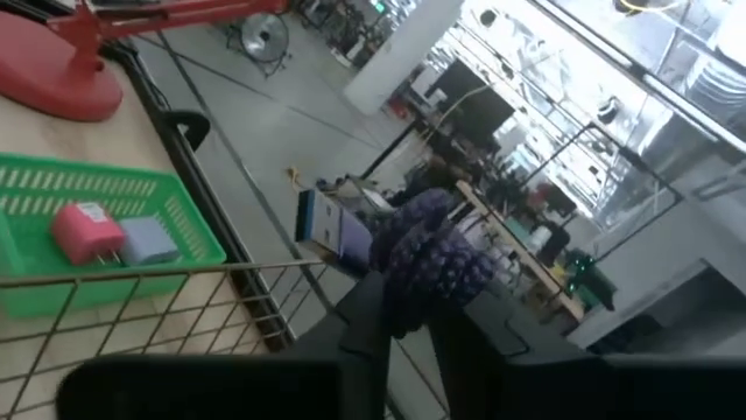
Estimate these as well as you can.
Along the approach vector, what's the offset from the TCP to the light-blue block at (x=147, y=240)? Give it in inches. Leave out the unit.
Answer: 8.2
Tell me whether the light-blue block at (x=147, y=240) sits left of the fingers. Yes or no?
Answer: Yes.
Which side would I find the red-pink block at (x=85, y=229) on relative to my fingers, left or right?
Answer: left
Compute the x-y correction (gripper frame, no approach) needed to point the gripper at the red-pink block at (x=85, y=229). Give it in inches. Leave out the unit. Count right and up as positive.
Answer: (-9.4, -2.4)
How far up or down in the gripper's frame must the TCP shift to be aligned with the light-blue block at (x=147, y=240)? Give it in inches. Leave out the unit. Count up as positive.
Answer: -3.4
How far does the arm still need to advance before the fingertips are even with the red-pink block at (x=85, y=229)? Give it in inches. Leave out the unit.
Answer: 6.9
